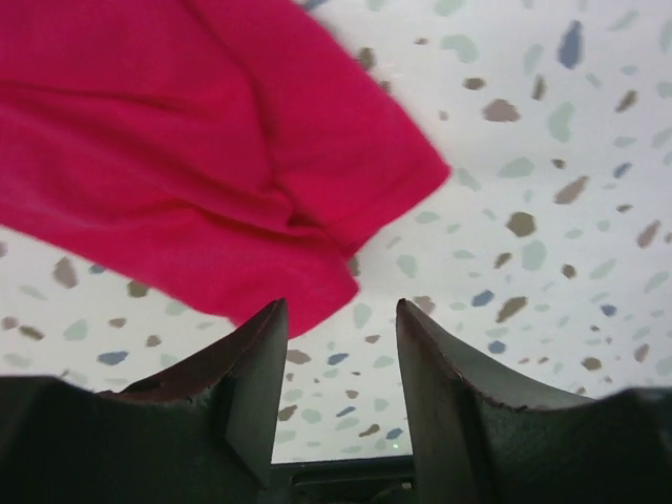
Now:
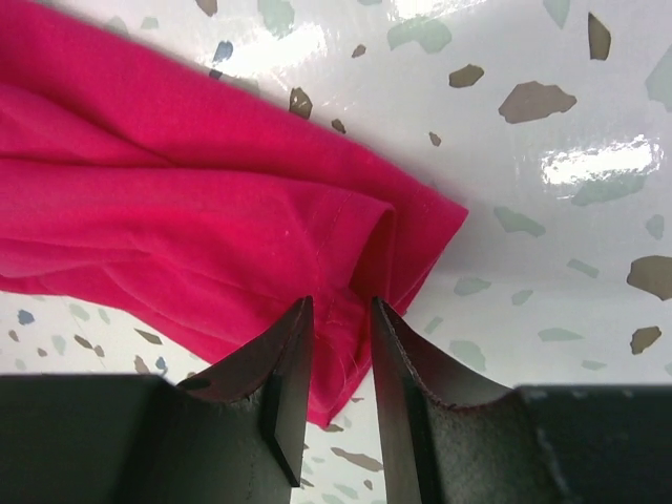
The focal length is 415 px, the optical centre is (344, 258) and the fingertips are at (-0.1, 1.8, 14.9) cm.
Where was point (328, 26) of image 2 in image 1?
[407, 16]
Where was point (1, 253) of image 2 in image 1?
out of view
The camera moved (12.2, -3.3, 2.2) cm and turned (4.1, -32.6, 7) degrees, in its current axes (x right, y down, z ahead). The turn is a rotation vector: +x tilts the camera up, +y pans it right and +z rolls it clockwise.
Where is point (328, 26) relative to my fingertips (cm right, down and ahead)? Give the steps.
In image 1: (407, 16)
Lens distortion: small
With the camera's turn undone = (407, 16) rotated by (-4.1, 32.6, -7) degrees = (654, -28)
Shift in x = 654 − 328 = 326 px
Pixels from centre = 654 − 344 = 310 px
Depth = (focal length × move right − pixels from centre × move ahead) ÷ shift = (415 × 12.2 − 310 × 2.2) ÷ 326 = (5063 − 682) ÷ 326 = 4381 ÷ 326 = 13.4 cm
Right of the camera = (x − centre x) × depth ÷ focal length = (328 − 344) × 13.4 ÷ 415 = -0.5 cm
Down from the camera = (y − centre y) × depth ÷ focal length = (26 − 258) × 13.4 ÷ 415 = -7.5 cm
From the fingertips = (right, down, depth) − fingertips = (-0.5, -7.5, 13.4) − (-0.1, 1.8, 14.9) = (-0.4, -9.3, -1.5) cm
Between the fingers? no
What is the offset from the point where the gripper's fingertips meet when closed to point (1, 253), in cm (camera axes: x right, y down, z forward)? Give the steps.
In image 1: out of view, so can't triangulate
Depth by eye ≈ 19.4 cm
Right of the camera ≈ -16.3 cm
Down from the camera ≈ -0.2 cm
From the fingertips = (right, down, depth) − fingertips = (-16.3, -0.2, 19.4) − (-0.1, 1.8, 14.9) = (-16.2, -2.0, 4.5) cm
Between the fingers? no
